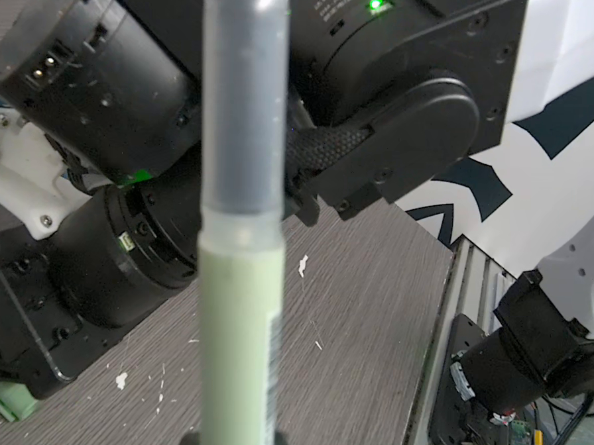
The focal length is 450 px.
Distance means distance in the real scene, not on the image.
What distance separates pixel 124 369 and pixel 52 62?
0.747ft

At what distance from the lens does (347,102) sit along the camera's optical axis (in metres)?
0.147

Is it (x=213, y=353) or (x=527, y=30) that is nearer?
(x=213, y=353)

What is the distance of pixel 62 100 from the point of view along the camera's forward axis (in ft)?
0.380

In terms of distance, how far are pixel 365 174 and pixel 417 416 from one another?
0.338 m

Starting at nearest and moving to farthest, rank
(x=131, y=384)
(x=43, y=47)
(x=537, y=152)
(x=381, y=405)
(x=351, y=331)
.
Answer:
(x=43, y=47), (x=131, y=384), (x=381, y=405), (x=351, y=331), (x=537, y=152)

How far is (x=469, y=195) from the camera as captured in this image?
2.427ft

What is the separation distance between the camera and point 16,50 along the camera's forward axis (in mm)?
112

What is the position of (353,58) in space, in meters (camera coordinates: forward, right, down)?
(0.145, 0.017, -0.049)

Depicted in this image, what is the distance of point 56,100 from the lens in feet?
0.378

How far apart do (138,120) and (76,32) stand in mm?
29

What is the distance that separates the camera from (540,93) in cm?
17.2

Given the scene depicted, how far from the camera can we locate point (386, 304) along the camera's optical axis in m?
0.517

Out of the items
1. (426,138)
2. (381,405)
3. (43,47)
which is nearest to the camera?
(43,47)

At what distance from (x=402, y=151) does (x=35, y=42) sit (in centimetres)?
11.4

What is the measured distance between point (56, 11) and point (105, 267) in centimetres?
9.9

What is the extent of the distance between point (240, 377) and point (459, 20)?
12.3 cm

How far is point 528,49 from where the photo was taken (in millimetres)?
157

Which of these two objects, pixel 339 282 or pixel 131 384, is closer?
pixel 131 384

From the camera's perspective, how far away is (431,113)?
14.4 centimetres

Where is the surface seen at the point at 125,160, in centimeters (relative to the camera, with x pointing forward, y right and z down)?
(13.7, -5.6, -1.9)

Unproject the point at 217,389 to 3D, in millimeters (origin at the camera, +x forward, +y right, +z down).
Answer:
(62, -11, 22)

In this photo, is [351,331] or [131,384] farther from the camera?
[351,331]
